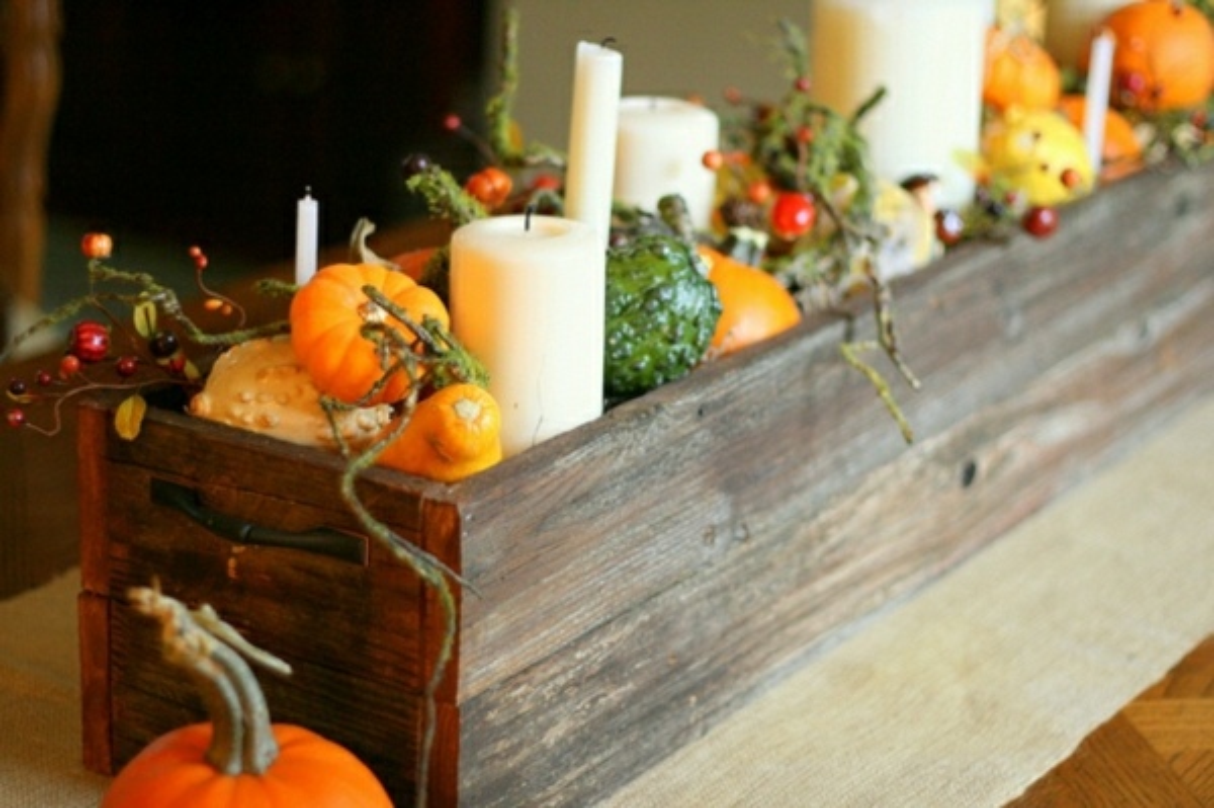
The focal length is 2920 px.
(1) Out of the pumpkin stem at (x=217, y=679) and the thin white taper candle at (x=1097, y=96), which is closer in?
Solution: The pumpkin stem.
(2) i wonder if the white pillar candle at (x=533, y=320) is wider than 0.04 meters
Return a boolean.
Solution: True
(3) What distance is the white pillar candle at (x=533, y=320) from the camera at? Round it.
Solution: 1.5 meters.
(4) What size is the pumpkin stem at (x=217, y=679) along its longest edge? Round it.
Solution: 0.1 meters.
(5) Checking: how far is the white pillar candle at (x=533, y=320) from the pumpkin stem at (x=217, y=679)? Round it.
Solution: 0.3 meters.
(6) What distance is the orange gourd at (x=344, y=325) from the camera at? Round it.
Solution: 1.5 meters.
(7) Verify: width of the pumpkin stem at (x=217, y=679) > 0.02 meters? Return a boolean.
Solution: True
